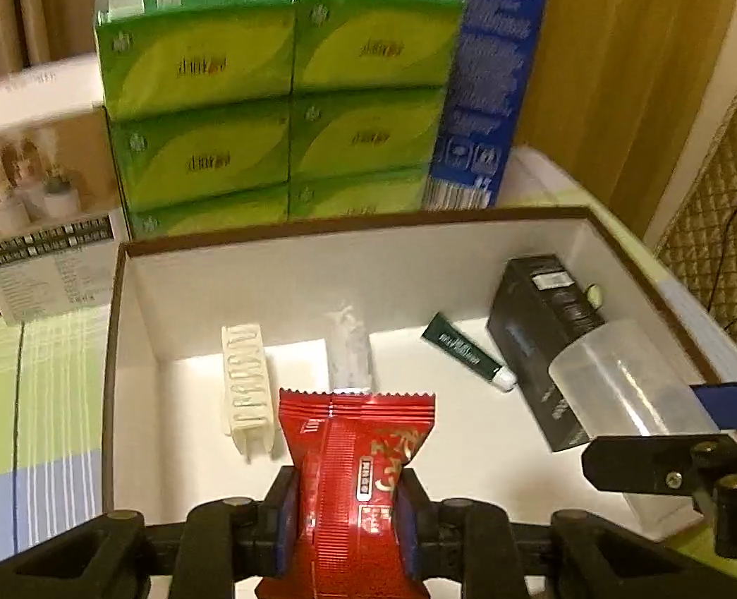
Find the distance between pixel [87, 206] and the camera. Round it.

35 cm

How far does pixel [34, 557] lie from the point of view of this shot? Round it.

7 cm

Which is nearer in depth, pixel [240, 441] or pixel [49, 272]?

pixel [240, 441]

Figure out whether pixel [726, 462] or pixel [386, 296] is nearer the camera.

pixel [726, 462]

